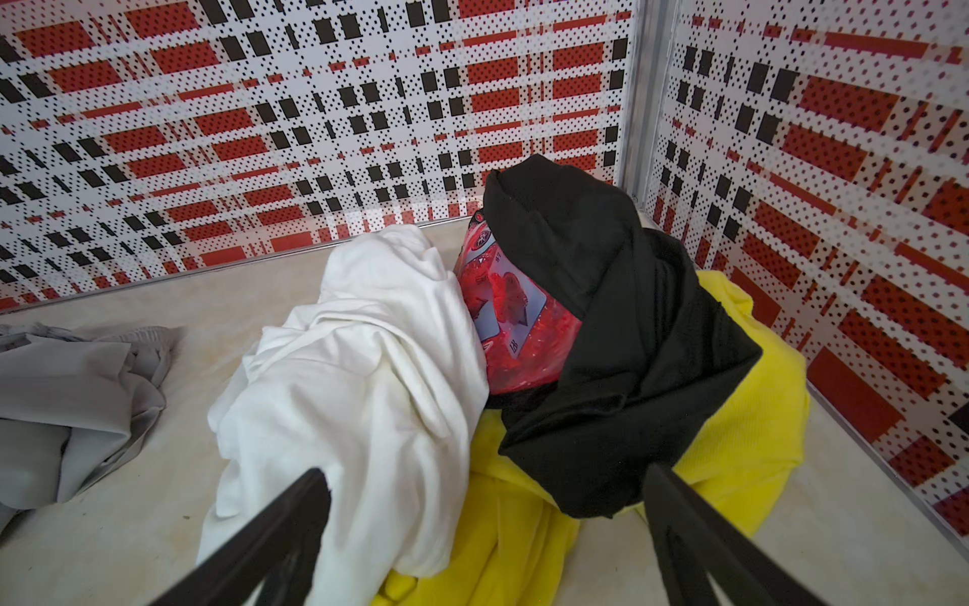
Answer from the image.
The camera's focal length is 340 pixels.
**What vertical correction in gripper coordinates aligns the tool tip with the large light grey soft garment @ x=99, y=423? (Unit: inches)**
It's 5.1 in down in the gripper's frame.

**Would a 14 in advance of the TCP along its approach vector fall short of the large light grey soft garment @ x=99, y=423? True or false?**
false

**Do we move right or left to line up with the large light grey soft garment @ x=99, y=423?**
Pretty sure it's left.

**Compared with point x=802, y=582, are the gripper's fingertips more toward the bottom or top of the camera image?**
The gripper's fingertips are closer to the top edge than point x=802, y=582.

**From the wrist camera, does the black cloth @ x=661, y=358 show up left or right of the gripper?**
Easy: right.

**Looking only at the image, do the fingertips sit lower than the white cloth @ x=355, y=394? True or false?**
True.

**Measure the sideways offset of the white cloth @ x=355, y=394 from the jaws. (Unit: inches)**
About 2.7 in to the left, I think.

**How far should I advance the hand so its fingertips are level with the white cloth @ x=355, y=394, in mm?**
It's 77 mm.

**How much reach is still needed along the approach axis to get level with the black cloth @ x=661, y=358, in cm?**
The black cloth @ x=661, y=358: 7.6 cm.

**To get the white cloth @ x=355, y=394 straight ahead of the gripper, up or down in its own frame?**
You'd move down.

